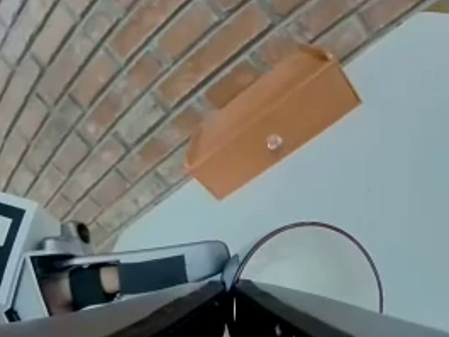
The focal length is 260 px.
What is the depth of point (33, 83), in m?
0.434
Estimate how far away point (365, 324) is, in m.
0.068
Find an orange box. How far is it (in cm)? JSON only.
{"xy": [293, 102], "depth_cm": 30.0}
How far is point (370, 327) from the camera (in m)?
0.066
